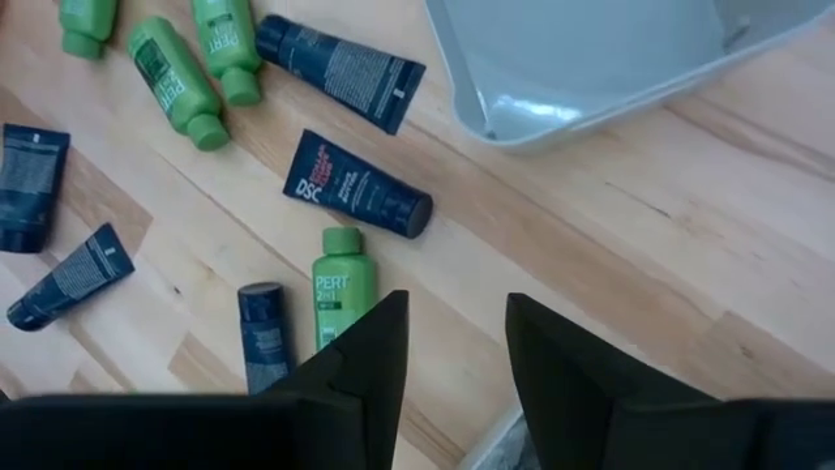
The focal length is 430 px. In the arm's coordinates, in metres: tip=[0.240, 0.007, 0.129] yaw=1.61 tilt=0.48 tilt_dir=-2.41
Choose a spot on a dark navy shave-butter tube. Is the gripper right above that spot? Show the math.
Dark navy shave-butter tube: pixel (369, 78)
Going straight down, the gripper lands at: (517, 272)
Offset right in the picture: about -0.086 m
Offset up in the picture: about 0.117 m
Picture right, in the arm's axes = (cos(yaw), sin(yaw)) = (cos(1.61), sin(1.61)) = (-0.039, 0.999)
Picture up, in the arm's axes = (-sin(yaw), cos(yaw)) = (-0.999, -0.039)
Move = offset right * picture right + offset up * picture up = -0.086 * (-0.039, 0.999) + 0.117 * (-0.999, -0.039) = (-0.114, -0.090) m
New position = tip + move = (0.240, 0.007) + (-0.114, -0.090) = (0.126, -0.083) m
Distance to move = sqrt((-0.114)^2 + (-0.090)^2) = 0.145 m
Lined up (within 0.02 m)? 0.145 >= 0.02, so no
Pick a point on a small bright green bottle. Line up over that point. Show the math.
Small bright green bottle: pixel (227, 65)
Going straight down, the gripper lands at: (517, 272)
Offset right in the picture: about -0.182 m
Offset up in the picture: about 0.132 m
Picture right, in the arm's axes = (cos(yaw), sin(yaw)) = (cos(1.61), sin(1.61)) = (-0.039, 0.999)
Picture up, in the arm's axes = (-sin(yaw), cos(yaw)) = (-0.999, -0.039)
Move = offset right * picture right + offset up * picture up = -0.182 * (-0.039, 0.999) + 0.132 * (-0.999, -0.039) = (-0.125, -0.187) m
New position = tip + move = (0.240, 0.007) + (-0.125, -0.187) = (0.115, -0.180) m
Distance to move = sqrt((-0.125)^2 + (-0.187)^2) = 0.225 m
Lined up before the move (within 0.02 m)? 0.225 >= 0.02, so no
